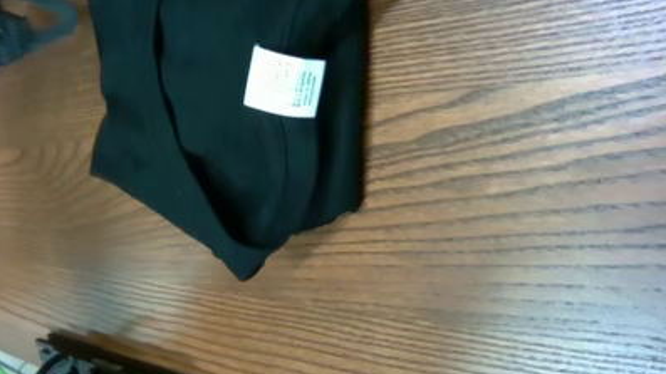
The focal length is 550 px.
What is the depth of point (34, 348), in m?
0.661
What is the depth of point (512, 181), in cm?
24.3
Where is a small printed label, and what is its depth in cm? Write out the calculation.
Pixel: (282, 93)
Endpoints: (249, 76), (319, 92)
Apparent size = sqrt((319 - 249)^2 + (92 - 76)^2) = 72 px
True size ≈ 3.3 cm
Distance from the camera = focal length * true size / apparent size = 550 * 3.3 / 72 = 25.2 cm
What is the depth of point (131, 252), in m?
0.455
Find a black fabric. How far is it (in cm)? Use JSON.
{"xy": [245, 173], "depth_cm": 31.5}
